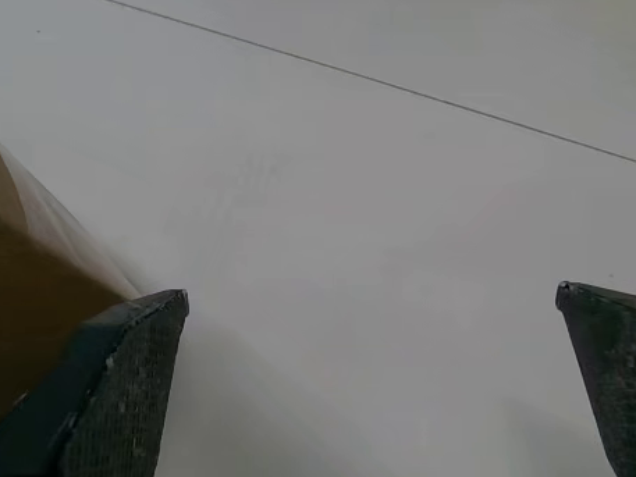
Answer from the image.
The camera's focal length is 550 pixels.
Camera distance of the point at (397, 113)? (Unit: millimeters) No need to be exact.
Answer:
about 264 millimeters
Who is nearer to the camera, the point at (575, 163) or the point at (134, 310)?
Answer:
the point at (134, 310)
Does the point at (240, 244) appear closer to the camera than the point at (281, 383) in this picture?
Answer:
no
